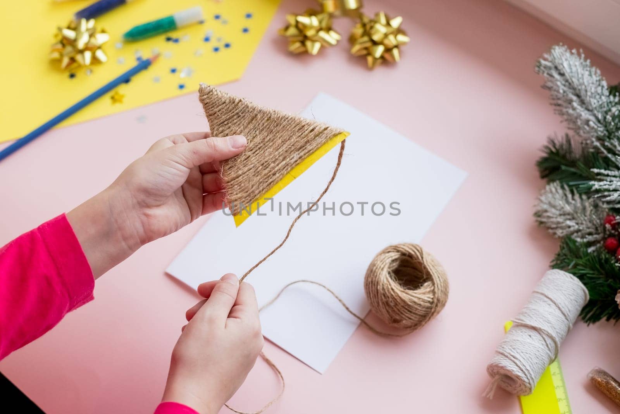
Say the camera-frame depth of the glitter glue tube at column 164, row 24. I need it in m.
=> 0.851 m
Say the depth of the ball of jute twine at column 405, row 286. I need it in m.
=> 0.735 m
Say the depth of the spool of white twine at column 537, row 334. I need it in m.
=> 0.685 m
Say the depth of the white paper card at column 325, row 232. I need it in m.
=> 0.764 m
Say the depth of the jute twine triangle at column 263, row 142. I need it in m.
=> 0.647 m
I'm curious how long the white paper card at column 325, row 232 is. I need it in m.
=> 0.197 m
